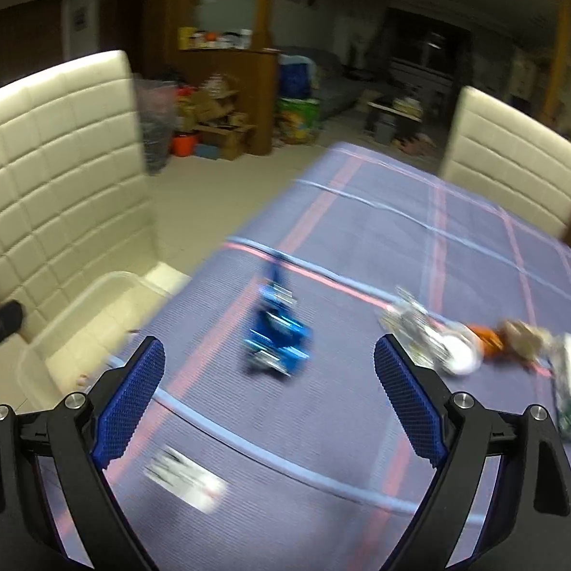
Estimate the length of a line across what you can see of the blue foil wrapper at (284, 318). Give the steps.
True span ≈ 3.9 cm
Edge pixels: (255, 309), (306, 325)
Span in pixels = sqrt((306 - 255)^2 + (325 - 309)^2) = 53 px
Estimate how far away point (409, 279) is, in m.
0.284
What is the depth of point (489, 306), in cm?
26.1
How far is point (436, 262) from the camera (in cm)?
30.8
